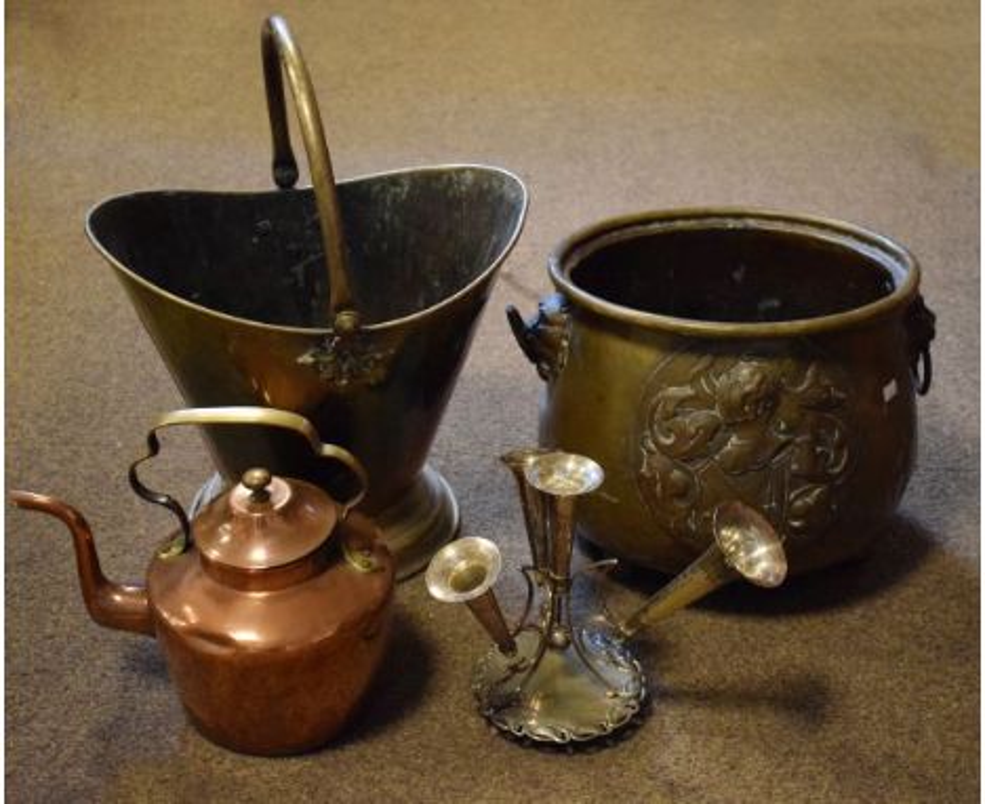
The true width of the copper kettle is 0.29 meters.
Physically, the kettle lid is about 0.12 meters in length.
In camera coordinates, the copper kettle has a depth of 1.55 meters.
The z-distance from the camera to the kettle lid is 1.55 meters.
The estimate for the length of the kettle spout is 0.16 meters.
